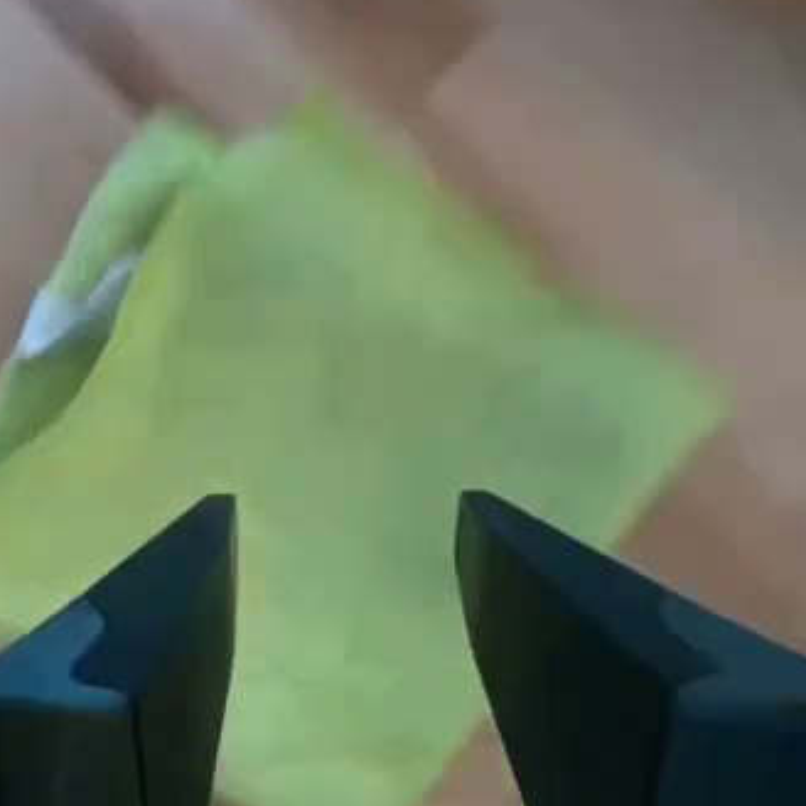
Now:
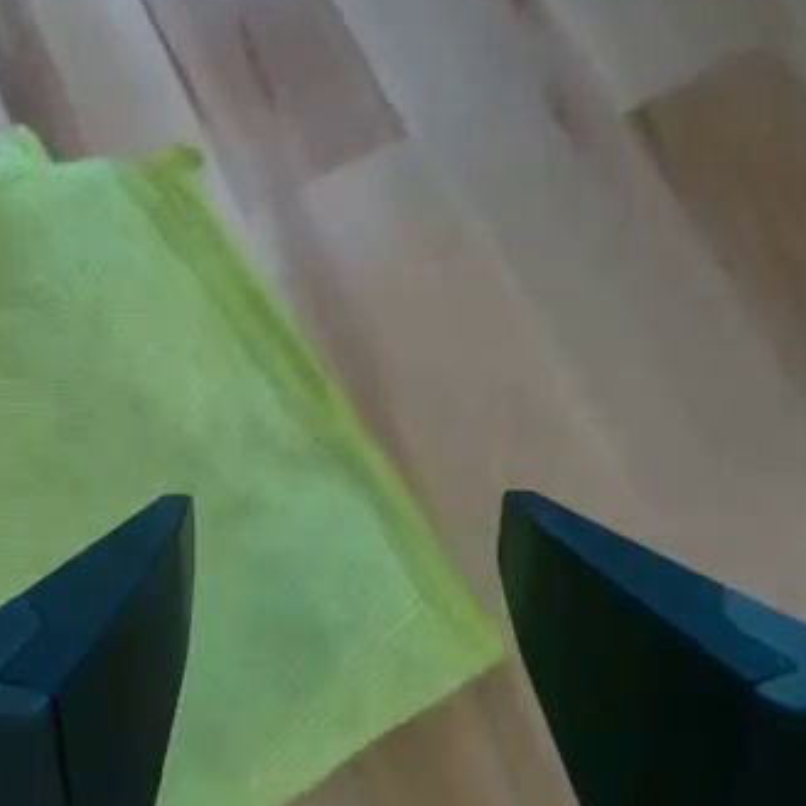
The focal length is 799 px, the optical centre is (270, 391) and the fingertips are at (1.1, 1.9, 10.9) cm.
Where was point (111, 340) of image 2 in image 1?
[346, 286]
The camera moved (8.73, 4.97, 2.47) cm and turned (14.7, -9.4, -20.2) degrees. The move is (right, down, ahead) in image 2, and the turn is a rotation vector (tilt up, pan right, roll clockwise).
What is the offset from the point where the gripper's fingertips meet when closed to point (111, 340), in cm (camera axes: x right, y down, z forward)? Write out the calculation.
In image 1: (346, 286)
Lens distortion: small
Corrected for the turn = (346, 286) rotated by (-14.7, 9.4, 20.2) degrees = (477, 546)
Disparity in x = 477 − 111 = 366 px
Pixels from centre = 477 − 270 = 207 px
Depth = (focal length × move right − pixels from centre × move ahead) / disparity = (799 × 8.73 − 207 × 2.47) / 366 = (6975.27 − 511.29) / 366 = 6463.98 / 366 = 17.7 cm
Right of the camera = (x − centre x) × depth / focal length = (111 − 270) × 17.7 / 799 = -3.5 cm
Down from the camera = (y − centre y) × depth / focal length = (340 − 391) × 17.7 / 799 = -1.1 cm
From the fingertips = (right, down, depth) − fingertips = (-3.5, -1.1, 17.7) − (1.1, 1.9, 10.9) = (-4.6, -3.0, 6.8) cm
Between the fingers? no
